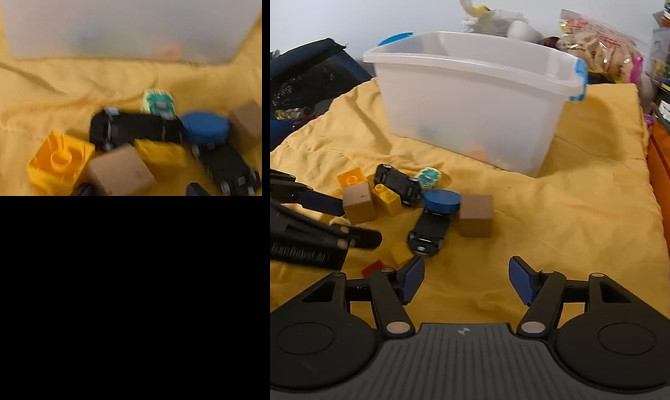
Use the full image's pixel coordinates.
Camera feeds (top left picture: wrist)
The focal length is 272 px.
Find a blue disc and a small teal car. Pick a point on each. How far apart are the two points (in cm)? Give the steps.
Blue disc: pixel (205, 127), depth ≈ 19.1 cm
Small teal car: pixel (159, 101), depth ≈ 20.3 cm
Offset in the image plane ≈ 3.7 cm
Depth offset = 20.3 - 19.1 = 1.2 cm
Distance = √(offset in the image plane² + depth offset²) = √(3.7² + 1.2²) = 3.9 cm
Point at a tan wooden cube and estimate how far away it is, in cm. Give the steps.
Position in the image: (121, 176)
Edges: (94, 184), (143, 162)
Size in pixels = √((143 - 94)² + (184 - 162)²) = 54 px
Physical size ≈ 3.0 cm
Distance from the camera = focal length · physical size / size in pixels = 272 · 3.0 / 54 = 15.1 cm
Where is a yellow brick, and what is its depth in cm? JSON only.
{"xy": [58, 162], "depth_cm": 15.0}
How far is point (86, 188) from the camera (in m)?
0.129
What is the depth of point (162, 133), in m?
0.178
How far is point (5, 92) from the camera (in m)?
0.183
